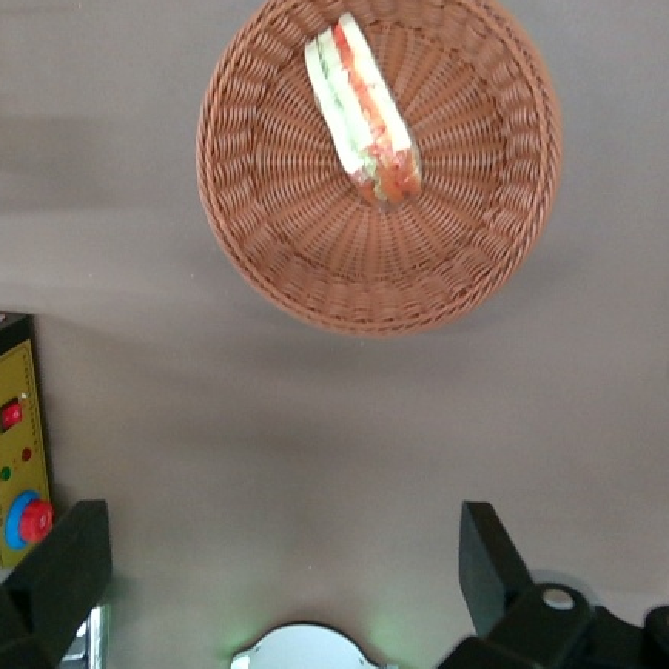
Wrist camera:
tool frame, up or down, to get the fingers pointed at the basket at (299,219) up
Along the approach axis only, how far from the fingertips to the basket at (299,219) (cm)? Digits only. 39.8
